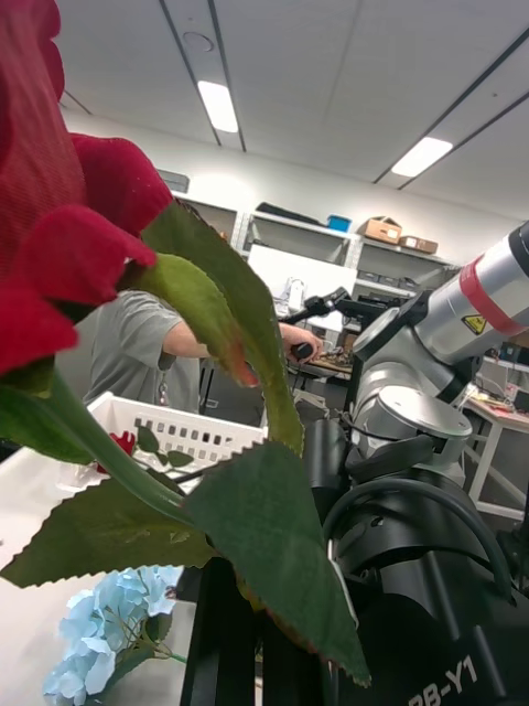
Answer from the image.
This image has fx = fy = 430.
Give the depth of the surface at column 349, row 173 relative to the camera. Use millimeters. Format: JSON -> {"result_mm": 5495}
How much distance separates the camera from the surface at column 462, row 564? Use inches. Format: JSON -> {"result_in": 7.2}
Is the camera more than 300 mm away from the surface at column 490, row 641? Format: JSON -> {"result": false}
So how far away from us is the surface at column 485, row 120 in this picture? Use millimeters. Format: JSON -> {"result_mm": 3622}
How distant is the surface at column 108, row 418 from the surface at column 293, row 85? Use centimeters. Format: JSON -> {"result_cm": 375.2}
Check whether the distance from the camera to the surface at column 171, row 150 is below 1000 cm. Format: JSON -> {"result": true}
